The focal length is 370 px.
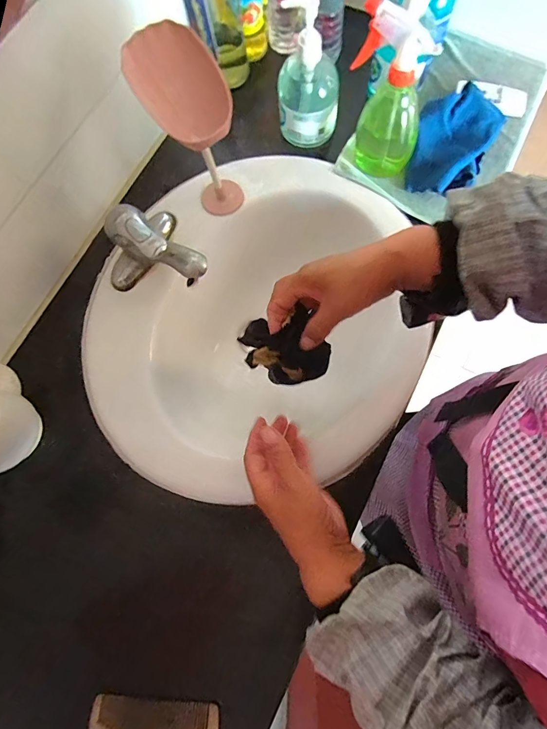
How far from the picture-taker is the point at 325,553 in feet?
1.002

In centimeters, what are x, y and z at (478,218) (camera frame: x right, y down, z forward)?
(15.4, -10.9, 27.0)

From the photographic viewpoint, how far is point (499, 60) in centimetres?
58.4

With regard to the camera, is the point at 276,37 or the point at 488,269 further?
the point at 276,37

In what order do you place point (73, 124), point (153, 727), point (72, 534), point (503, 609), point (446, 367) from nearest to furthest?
point (503, 609) → point (153, 727) → point (73, 124) → point (72, 534) → point (446, 367)

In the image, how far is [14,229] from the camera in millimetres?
461

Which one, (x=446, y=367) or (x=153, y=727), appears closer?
(x=153, y=727)

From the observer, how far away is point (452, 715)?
0.765ft

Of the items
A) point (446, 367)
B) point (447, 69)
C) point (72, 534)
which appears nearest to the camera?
point (72, 534)

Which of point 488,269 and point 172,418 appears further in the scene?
point 172,418

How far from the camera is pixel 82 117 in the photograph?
0.482 metres

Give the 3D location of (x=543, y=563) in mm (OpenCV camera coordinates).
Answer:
(149, 110, 195)

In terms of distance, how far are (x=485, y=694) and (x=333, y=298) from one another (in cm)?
31.0

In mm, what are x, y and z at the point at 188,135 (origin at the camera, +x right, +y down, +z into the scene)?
(-92, -250, 414)

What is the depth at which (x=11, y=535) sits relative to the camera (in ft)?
1.669

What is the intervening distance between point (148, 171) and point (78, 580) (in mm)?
575

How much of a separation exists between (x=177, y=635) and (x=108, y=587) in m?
0.117

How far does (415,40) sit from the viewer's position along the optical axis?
0.391m

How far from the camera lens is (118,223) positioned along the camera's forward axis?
0.435 m

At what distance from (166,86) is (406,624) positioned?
1.800ft

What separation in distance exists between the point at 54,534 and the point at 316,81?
715 mm

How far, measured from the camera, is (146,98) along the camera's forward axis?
395 millimetres
